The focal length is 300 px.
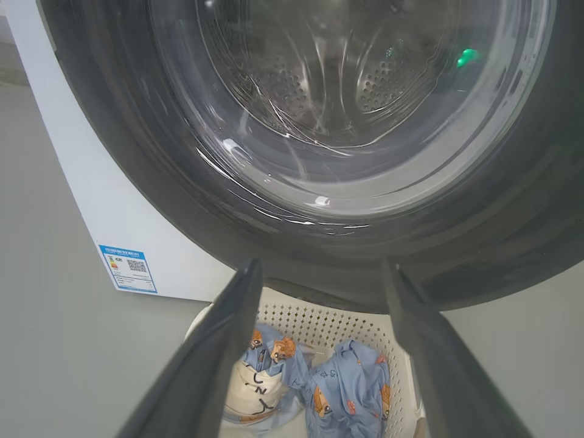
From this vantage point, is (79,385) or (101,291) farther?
(101,291)

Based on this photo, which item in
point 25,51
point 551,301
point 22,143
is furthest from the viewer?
point 22,143

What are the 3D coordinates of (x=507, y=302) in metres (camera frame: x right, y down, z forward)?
(0.483, 0.190, 0.625)

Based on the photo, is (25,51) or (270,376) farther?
(270,376)

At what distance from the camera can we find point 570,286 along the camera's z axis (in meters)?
0.682

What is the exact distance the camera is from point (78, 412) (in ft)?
1.413

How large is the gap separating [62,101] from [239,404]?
1.331ft

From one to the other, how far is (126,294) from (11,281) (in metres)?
0.195

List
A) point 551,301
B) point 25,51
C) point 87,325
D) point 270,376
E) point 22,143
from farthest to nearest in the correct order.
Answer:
point 22,143
point 551,301
point 87,325
point 270,376
point 25,51

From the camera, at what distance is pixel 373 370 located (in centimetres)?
41.5

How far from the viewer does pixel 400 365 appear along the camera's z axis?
41.2 cm

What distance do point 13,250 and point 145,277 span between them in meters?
0.306

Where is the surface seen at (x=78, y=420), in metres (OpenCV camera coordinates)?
(-0.281, 0.266, 0.424)

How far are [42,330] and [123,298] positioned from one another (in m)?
0.116

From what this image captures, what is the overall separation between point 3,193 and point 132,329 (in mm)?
489

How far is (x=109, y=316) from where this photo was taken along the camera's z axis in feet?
1.758

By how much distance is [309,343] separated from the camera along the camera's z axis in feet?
1.678

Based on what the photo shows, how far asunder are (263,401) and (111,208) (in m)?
0.322

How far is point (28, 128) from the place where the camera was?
92.7 centimetres

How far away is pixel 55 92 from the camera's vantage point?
321 mm

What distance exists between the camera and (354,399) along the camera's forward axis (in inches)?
14.87

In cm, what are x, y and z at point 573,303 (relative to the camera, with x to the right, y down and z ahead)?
(67.7, 20.8, 64.1)

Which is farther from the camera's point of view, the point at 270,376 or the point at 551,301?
the point at 551,301
